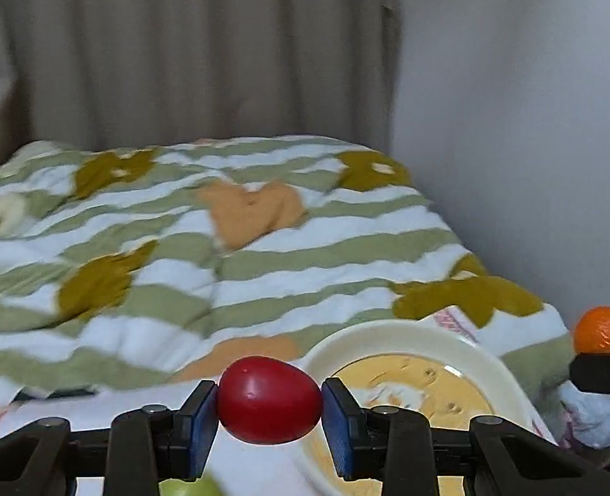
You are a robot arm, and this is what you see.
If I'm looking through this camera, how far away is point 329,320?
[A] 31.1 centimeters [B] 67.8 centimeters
B
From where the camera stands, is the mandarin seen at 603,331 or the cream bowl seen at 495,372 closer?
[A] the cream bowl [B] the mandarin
B
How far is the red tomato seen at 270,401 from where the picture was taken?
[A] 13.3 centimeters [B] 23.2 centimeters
A
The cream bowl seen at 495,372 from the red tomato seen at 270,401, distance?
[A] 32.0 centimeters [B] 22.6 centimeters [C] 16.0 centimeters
A
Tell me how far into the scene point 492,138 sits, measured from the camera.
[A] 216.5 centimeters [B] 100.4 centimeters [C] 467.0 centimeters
B
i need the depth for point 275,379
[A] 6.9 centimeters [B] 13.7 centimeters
B
